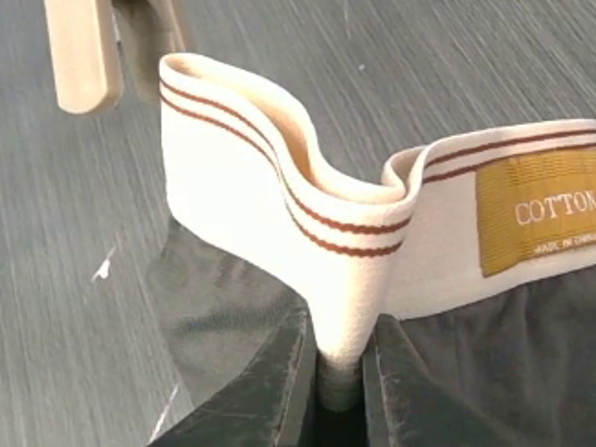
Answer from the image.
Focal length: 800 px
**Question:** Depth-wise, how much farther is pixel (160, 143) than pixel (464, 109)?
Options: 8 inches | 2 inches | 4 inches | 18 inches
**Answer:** 4 inches

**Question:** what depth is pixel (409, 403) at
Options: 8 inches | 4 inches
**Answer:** 4 inches

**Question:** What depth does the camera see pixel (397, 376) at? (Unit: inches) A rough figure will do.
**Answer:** 4 inches.

